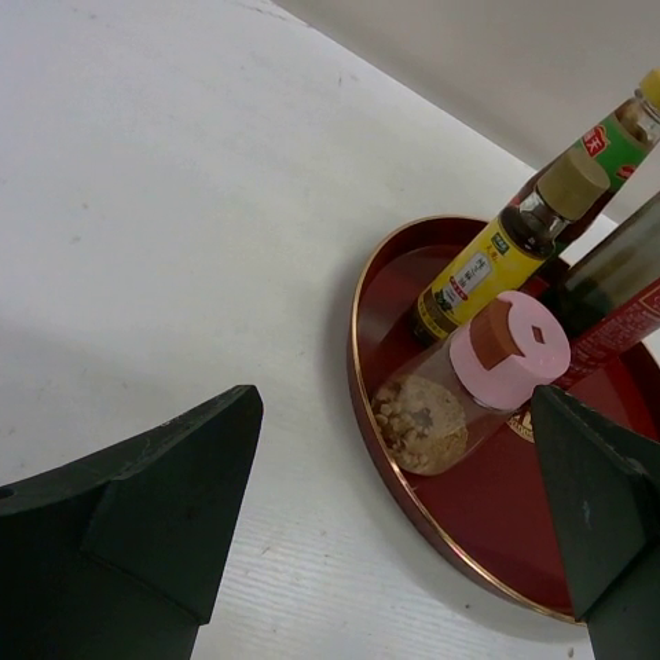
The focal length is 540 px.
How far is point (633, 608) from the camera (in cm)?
8.1
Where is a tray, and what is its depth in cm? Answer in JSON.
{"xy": [480, 512], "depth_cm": 31.0}
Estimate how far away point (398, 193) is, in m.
0.45
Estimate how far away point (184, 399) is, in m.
0.26
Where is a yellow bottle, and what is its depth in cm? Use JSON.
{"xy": [517, 241], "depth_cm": 28.8}
